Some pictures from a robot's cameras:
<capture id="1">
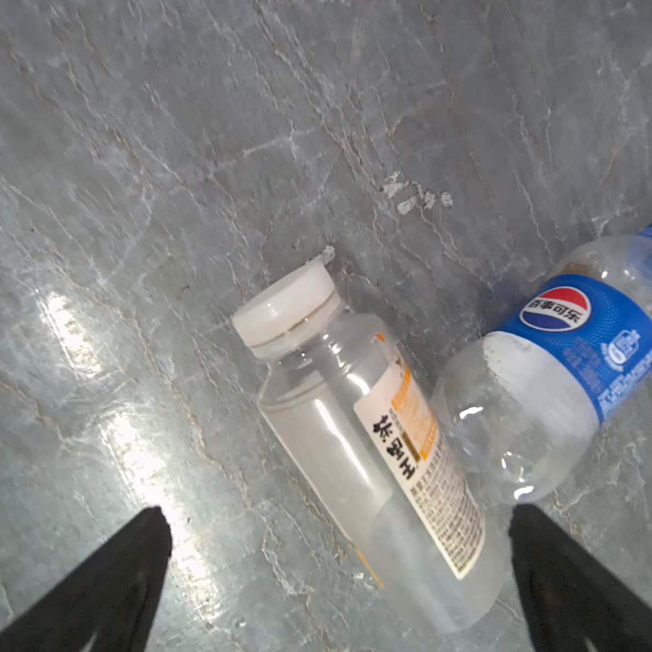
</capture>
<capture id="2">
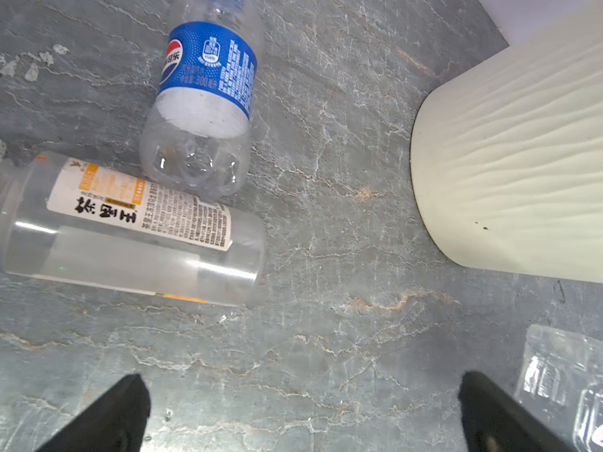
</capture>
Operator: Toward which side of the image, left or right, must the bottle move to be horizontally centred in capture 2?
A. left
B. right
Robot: B
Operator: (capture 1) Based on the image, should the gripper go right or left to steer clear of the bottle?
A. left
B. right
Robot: A
